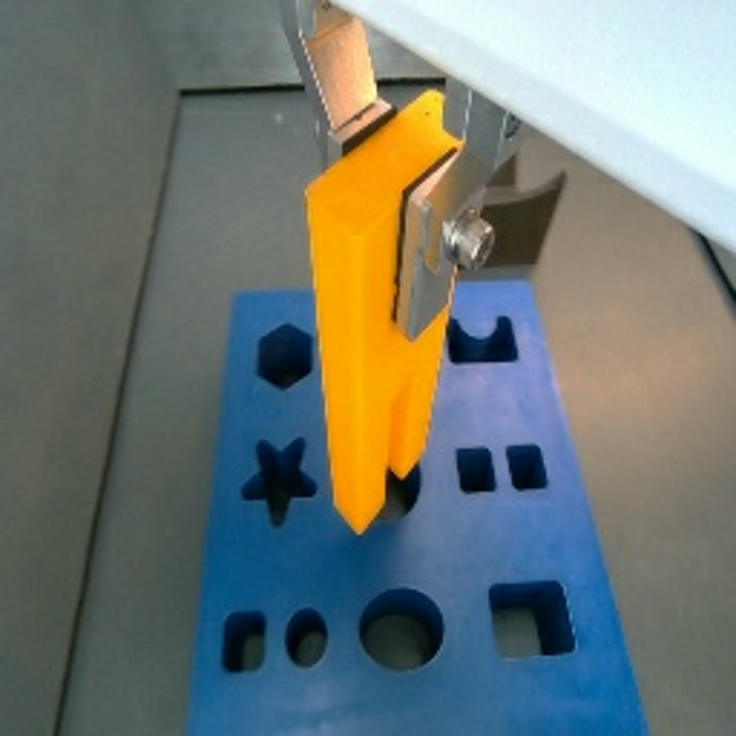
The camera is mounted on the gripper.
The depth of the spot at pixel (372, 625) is 29 cm.
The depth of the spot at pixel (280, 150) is 49 cm.
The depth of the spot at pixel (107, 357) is 35 cm.
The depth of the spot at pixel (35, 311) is 31 cm.
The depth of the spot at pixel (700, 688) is 27 cm.
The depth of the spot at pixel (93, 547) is 31 cm.
